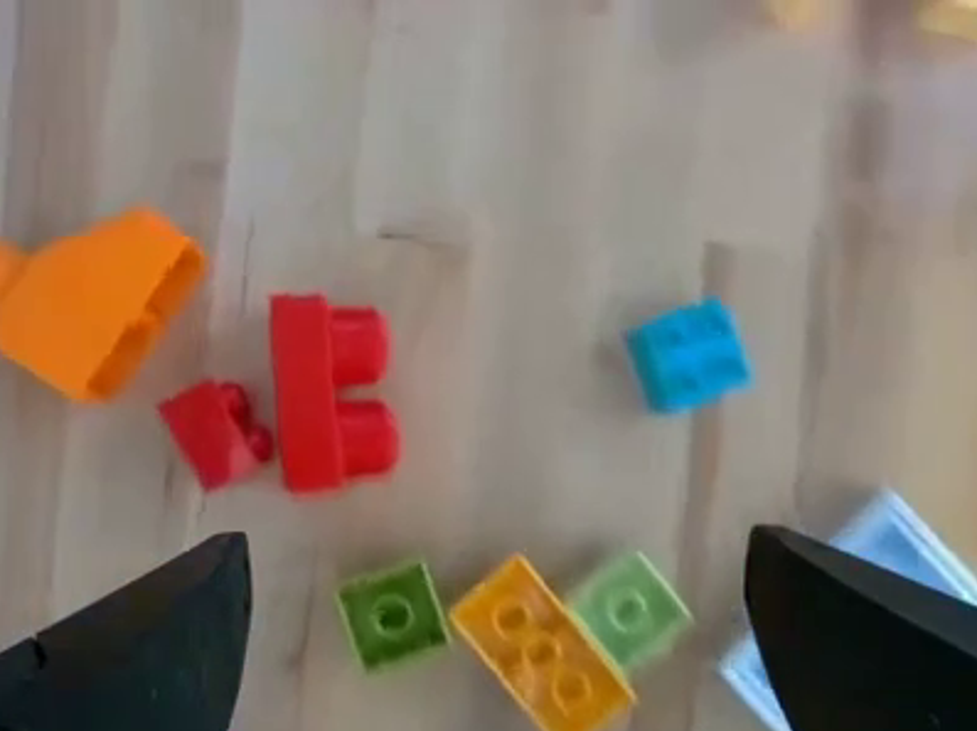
1. Suppose the image were accidentally flipped horizontally. Would the red block at 328,340 then show up to the right or left of the blue block at 687,358?
right
2. Compared with the red block at 328,340, which side edge of the frame is the orange block at 77,303 closer to, right or left?
left
3. Is it wrong to say that the blue block at 687,358 sits right of the orange block at 77,303 from the camera's point of view?
no
